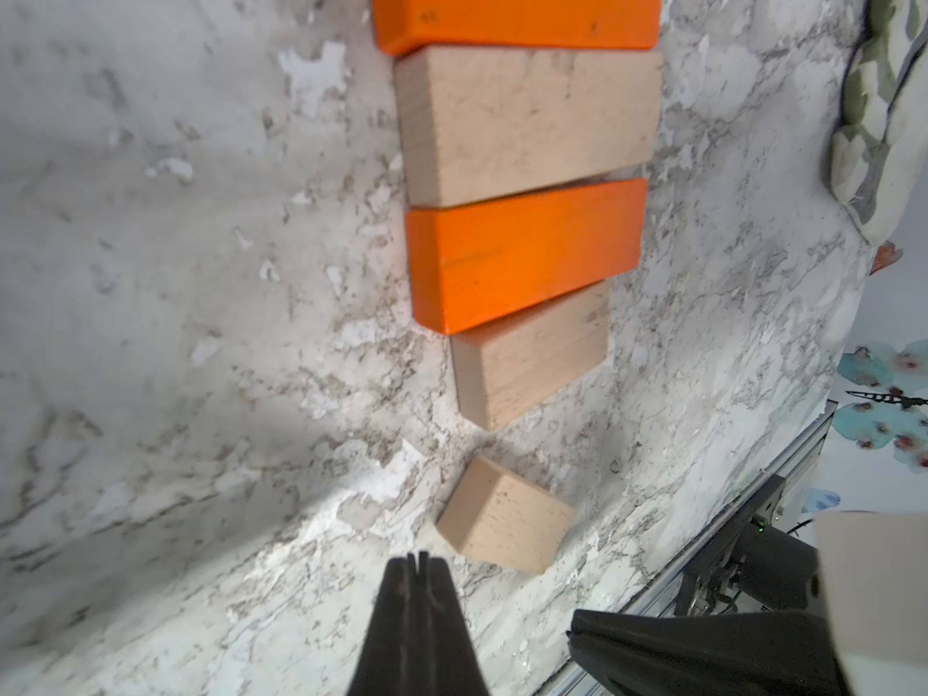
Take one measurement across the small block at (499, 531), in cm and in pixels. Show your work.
Real size ~ 3.1 cm
Edges: (484, 561), (527, 480)
Size in the image = sqrt((527 - 484)**2 + (561 - 480)**2) = 92 px
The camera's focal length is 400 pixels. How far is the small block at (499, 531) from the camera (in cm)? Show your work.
Depth = focal length * real size / size in the image = 400 * 3.1 / 92 = 13.5 cm
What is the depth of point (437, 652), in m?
0.06
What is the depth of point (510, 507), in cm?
13.9
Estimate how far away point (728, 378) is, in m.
0.27
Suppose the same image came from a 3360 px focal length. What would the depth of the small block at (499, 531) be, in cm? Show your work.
Depth = focal length * real size / size in the image = 3360 * 3.1 / 92 = 113.2 cm
